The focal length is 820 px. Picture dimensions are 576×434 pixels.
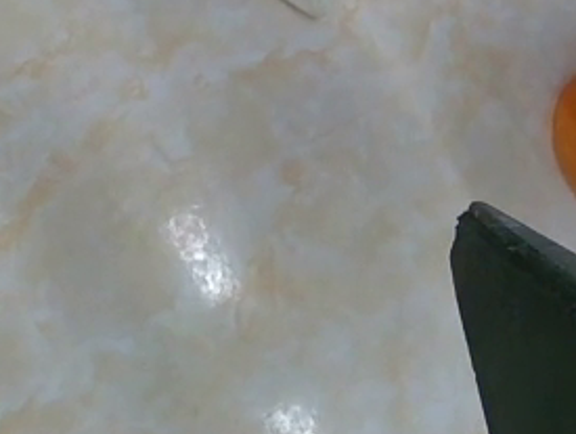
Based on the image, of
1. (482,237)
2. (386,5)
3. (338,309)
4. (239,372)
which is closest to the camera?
(482,237)

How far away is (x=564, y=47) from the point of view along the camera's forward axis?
0.453 metres

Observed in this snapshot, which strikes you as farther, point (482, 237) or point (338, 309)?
point (338, 309)

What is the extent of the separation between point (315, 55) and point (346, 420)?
0.163 meters

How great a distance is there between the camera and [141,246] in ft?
1.097

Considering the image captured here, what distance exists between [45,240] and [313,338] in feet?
0.397

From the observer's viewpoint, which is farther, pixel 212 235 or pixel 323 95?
pixel 323 95

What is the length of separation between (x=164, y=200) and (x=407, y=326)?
0.407ft

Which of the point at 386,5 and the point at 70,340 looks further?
the point at 386,5

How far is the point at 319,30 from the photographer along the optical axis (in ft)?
1.276

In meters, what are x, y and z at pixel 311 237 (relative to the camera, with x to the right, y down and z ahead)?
(0.009, 0.009, 0.368)

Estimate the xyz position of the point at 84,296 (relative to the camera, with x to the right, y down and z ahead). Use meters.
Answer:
(-0.080, 0.031, 0.321)

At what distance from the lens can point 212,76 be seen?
0.361 m

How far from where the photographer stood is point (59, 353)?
314mm

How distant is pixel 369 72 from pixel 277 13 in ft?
0.175

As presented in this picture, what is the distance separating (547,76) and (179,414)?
262 mm

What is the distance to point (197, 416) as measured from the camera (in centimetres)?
33.3

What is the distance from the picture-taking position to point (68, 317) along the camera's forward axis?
0.317 metres

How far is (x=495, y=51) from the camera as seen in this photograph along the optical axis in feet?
1.418

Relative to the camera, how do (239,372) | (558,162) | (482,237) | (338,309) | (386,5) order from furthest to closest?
(558,162), (386,5), (338,309), (239,372), (482,237)

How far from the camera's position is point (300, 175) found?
37.1cm

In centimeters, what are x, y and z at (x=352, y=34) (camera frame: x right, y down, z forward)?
(3.1, -8.9, 39.7)

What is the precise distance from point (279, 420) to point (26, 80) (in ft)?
0.570
